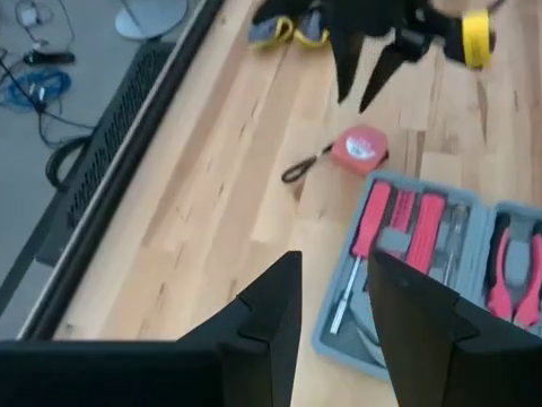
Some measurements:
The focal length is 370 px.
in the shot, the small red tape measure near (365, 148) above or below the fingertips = Above.
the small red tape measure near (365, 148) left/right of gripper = Right.
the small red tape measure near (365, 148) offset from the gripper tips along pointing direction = 0.35 metres.
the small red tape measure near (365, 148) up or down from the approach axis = Down.
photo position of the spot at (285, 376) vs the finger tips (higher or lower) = Lower.
